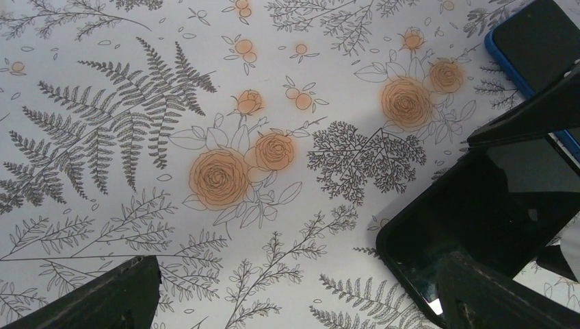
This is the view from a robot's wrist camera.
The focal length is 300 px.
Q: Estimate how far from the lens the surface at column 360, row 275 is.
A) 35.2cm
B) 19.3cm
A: B
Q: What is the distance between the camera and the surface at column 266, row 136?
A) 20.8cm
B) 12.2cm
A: A
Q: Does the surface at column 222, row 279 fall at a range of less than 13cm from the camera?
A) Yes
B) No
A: B
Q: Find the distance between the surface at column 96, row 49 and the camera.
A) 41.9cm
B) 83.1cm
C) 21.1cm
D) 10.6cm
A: C
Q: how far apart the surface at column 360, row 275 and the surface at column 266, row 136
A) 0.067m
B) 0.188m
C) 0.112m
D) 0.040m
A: C
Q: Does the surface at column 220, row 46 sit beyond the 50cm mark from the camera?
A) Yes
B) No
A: B
